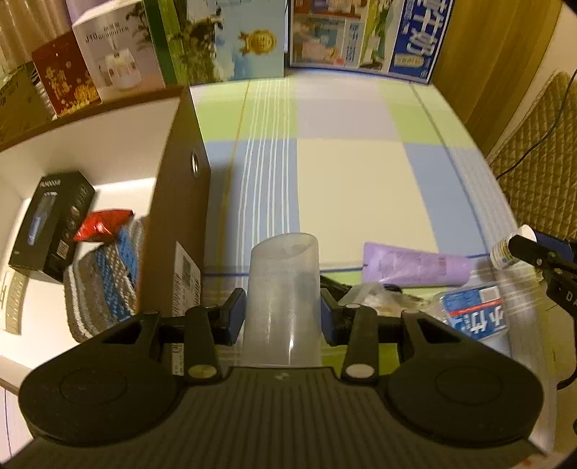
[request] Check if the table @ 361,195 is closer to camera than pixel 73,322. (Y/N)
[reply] N
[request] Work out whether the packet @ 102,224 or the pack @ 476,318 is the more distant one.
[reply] The packet
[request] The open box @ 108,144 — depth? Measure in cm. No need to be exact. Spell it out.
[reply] Twenty-three centimetres
